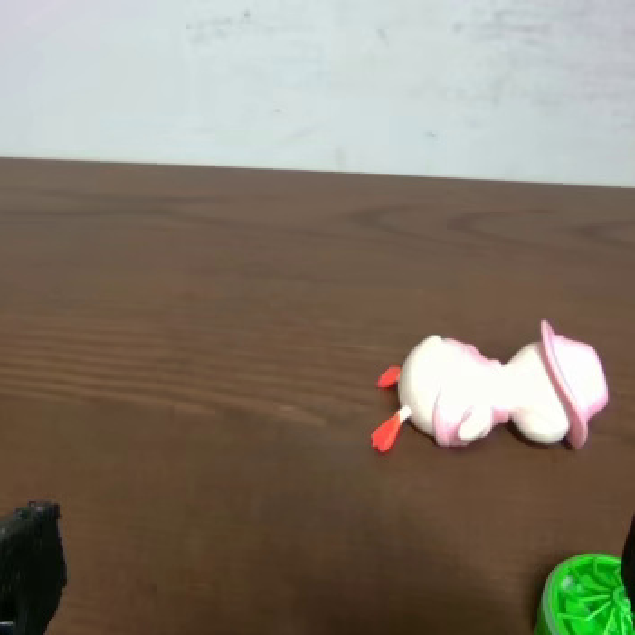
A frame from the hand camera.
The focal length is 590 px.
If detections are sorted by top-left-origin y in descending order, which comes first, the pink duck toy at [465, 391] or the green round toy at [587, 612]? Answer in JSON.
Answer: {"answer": "the green round toy"}
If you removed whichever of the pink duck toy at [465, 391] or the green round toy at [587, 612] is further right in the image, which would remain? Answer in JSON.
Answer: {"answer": "the pink duck toy"}
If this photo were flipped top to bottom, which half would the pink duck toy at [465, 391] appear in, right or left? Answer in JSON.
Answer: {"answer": "right"}
